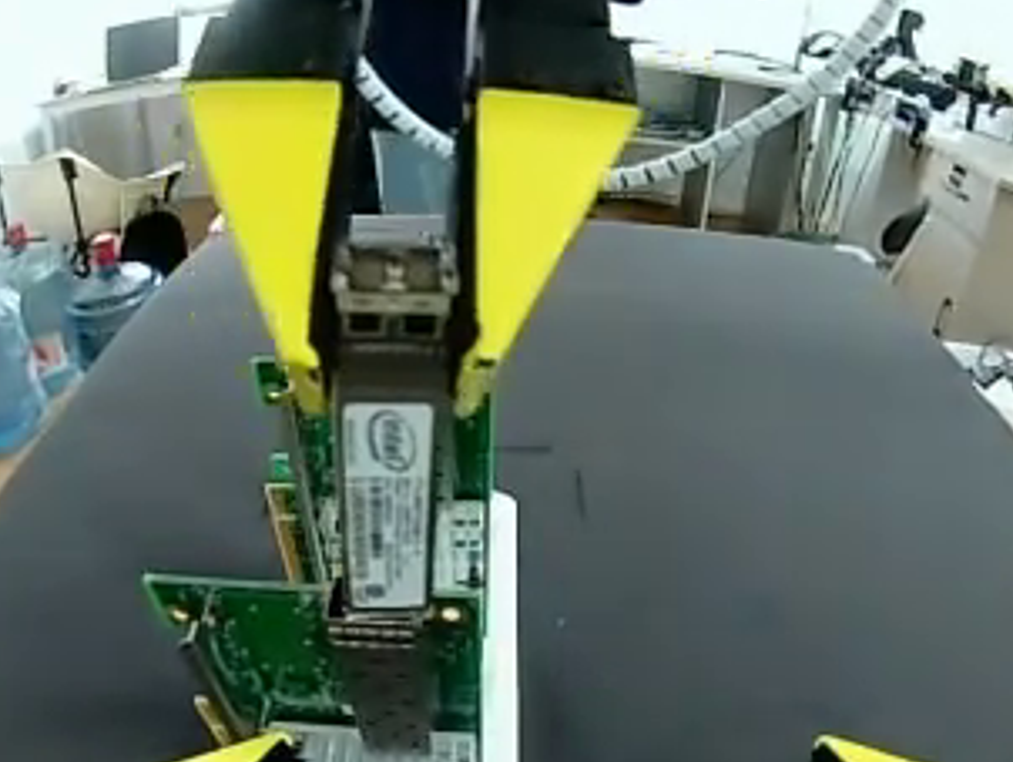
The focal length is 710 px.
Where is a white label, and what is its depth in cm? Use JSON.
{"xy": [387, 438], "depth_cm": 8.8}
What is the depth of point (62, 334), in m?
1.561
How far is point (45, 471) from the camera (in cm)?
34.8
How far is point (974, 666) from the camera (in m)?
0.295
